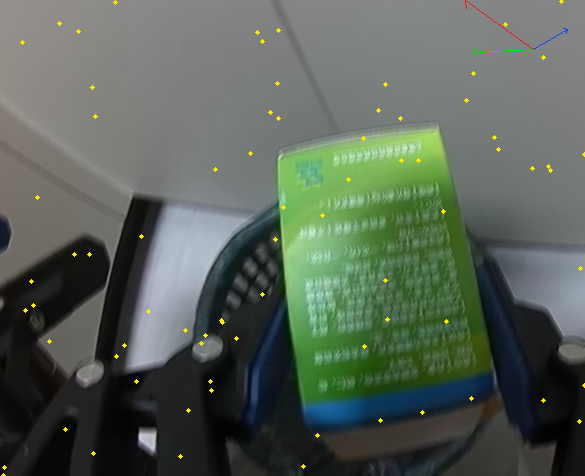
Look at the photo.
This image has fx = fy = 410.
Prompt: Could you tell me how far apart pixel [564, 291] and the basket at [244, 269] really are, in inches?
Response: 16.2 inches.

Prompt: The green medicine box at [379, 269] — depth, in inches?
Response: 3.8 inches.

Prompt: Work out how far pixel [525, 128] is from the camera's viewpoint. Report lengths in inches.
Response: 8.2 inches.

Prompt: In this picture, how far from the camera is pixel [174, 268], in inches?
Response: 29.0 inches.

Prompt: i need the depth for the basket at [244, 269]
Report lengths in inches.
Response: 16.5 inches.

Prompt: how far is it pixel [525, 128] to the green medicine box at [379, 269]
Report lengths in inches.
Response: 6.9 inches.

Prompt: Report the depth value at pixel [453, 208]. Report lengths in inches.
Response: 3.8 inches.

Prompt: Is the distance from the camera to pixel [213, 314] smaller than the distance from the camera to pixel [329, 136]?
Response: No.

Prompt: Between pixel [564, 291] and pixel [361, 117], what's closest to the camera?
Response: Pixel [361, 117].

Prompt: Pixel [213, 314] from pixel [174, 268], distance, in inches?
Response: 14.3 inches.

